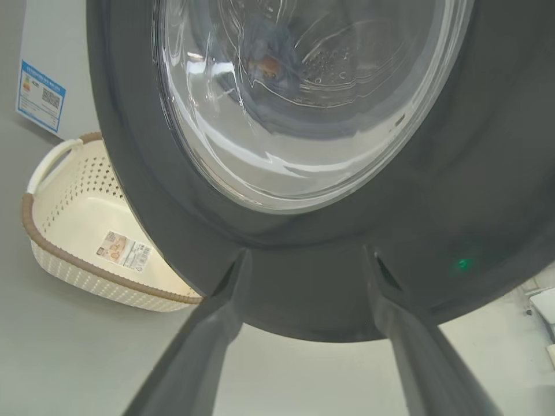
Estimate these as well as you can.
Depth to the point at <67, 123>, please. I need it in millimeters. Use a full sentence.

Along the camera's viewing axis, the point at <67, 123> is 476 mm out.

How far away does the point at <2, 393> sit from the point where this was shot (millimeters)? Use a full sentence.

The range from the camera to the point at <2, 393> is 340 mm.

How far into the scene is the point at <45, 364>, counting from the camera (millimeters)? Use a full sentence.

The estimated depth of the point at <45, 364> from the camera is 378 mm.

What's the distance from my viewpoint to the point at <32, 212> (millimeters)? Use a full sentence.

From the lens, the point at <32, 212> is about 328 mm away.

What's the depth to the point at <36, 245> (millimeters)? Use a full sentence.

From where the picture was taken, the point at <36, 245> is about 321 mm away.

